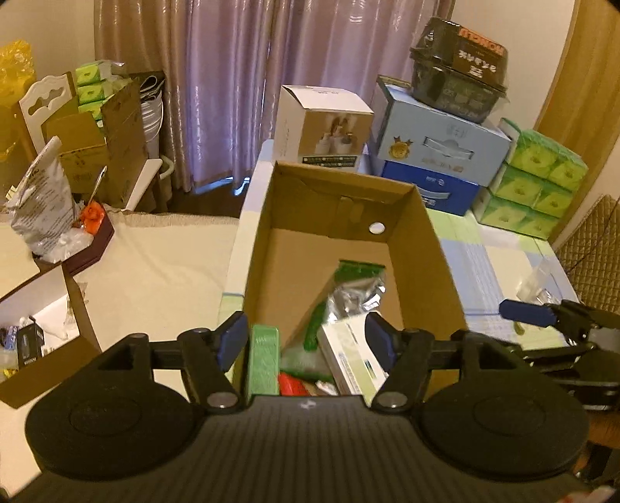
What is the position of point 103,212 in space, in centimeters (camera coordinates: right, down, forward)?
(-63.0, -10.6, 72.6)

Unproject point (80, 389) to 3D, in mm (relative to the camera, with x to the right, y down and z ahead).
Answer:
(-58, 37, 50)

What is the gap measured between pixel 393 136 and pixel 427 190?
14.8 cm

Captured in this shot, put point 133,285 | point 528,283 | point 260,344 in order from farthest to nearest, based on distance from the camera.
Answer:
point 133,285 → point 528,283 → point 260,344

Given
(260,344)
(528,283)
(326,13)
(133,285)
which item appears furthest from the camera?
(326,13)

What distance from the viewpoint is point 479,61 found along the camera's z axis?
0.359 metres

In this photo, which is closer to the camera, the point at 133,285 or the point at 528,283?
the point at 528,283

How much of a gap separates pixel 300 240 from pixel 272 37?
116.7 cm

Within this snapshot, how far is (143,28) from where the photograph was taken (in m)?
0.982

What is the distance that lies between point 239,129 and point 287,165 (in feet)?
4.114

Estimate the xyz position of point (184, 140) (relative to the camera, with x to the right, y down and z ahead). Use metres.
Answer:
(-0.682, -0.588, 1.421)

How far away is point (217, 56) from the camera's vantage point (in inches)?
46.09

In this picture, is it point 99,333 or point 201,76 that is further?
point 201,76

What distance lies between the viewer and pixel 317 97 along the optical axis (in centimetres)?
44.7

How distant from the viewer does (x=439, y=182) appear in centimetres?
54.9

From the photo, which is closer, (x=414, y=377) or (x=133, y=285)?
(x=414, y=377)

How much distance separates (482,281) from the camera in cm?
47.4

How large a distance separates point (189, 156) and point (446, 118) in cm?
144.4

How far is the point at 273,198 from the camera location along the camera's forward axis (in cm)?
43.2

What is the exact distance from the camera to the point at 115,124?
0.761m

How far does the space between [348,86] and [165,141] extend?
1.026m

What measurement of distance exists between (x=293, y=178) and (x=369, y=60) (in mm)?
1193

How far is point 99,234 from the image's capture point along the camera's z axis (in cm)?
68.9
